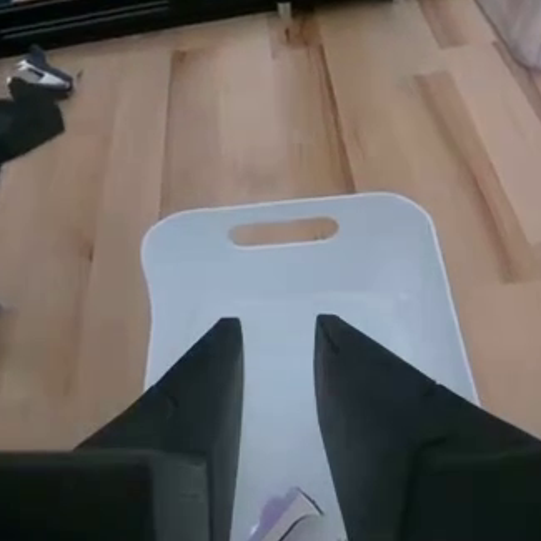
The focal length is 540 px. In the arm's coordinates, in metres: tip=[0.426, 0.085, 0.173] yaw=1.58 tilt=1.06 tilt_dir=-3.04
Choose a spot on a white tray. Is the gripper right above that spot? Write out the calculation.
White tray: at (400, 283)
Where the gripper would land: (319, 535)
Error right in the image ≈ 0.058 m
Error up in the image ≈ 0.118 m
Image right, in the arm's axes = (cos(yaw), sin(yaw)) = (cos(1.58), sin(1.58)) = (-0.009, 1.000)
Image up, in the arm's axes = (-sin(yaw), cos(yaw)) = (-1.000, -0.009)
Move = error right × image right + error up × image up = 0.058 × (-0.009, 1.000) + 0.118 × (-1.000, -0.009) = (-0.119, 0.057) m
Target = tip + move = (0.426, 0.085) + (-0.119, 0.057) = (0.307, 0.142) m
Length of the move = √((-0.119)² + 0.057²) = 0.132 m
Lined up (within 0.02 m)? 0.132 ≥ 0.02, so no
